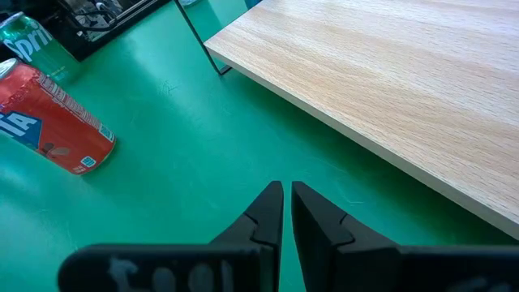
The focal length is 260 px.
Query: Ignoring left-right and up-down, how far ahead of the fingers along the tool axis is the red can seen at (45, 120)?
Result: Estimated 145 millimetres.
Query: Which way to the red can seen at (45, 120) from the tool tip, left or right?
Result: It's left for the red can seen at (45, 120).
